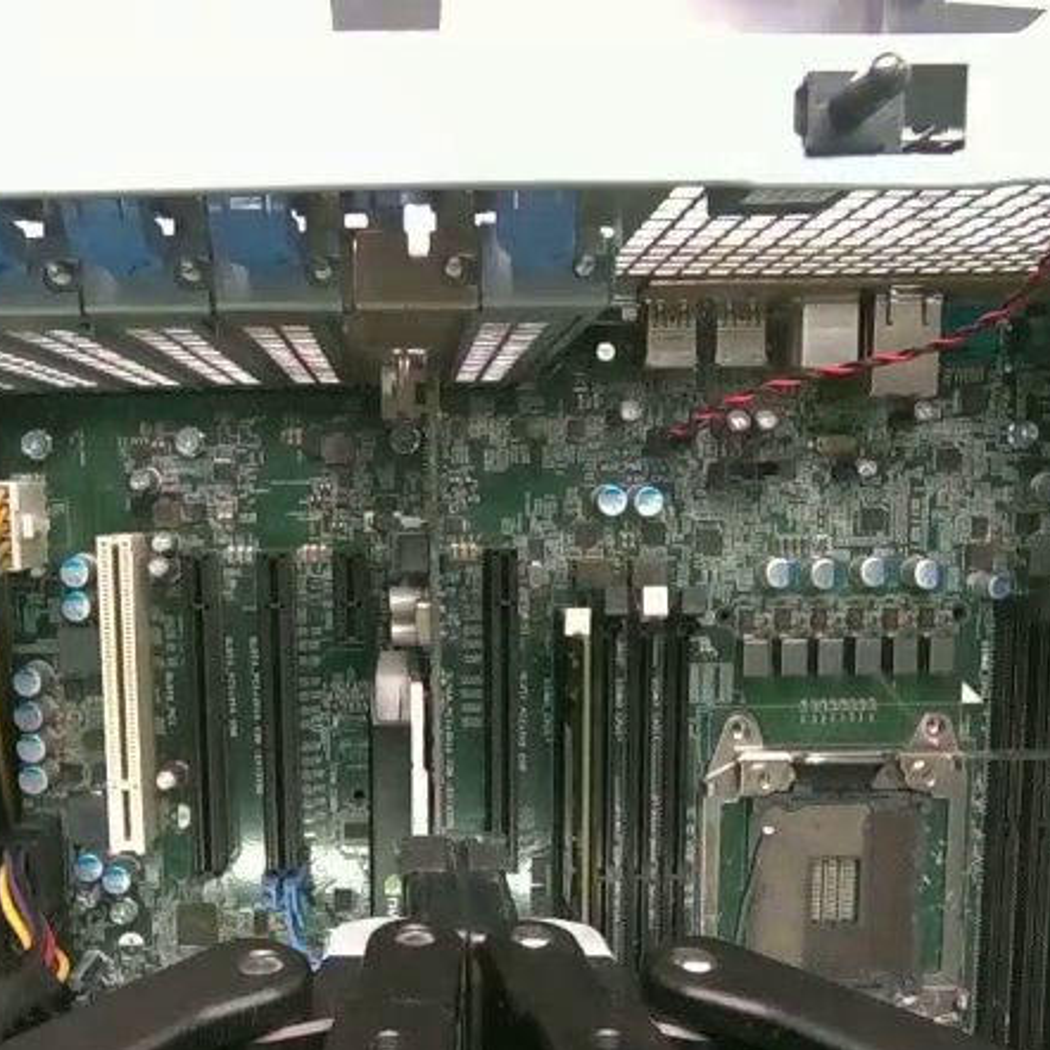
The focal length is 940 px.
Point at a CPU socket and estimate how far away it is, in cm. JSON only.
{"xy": [837, 868], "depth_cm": 26.4}
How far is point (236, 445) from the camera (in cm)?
25.4
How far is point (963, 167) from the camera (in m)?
0.106
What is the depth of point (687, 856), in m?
0.263
